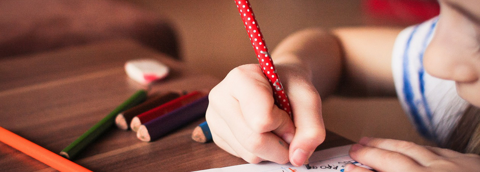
### Compare the depth of the pencil eraser at (146, 70) and the purple colored pencil at (173, 120). Which is farther?
The pencil eraser

### For a 4 centimetres opening, is the pencil eraser at (146, 70) narrow enough? Yes or no?
Yes

### Measure the width of the purple colored pencil at (173, 120) from the image. Roughly is fine.
1 centimetre

### What distance separates the green colored pencil at (102, 126) from the red colored pencil at (163, 109)? Roughly is fine.
4 centimetres

### How much distance lies between the purple colored pencil at (173, 120) and the pencil eraser at (146, 70), point to point? Roughly is fine.
10 centimetres

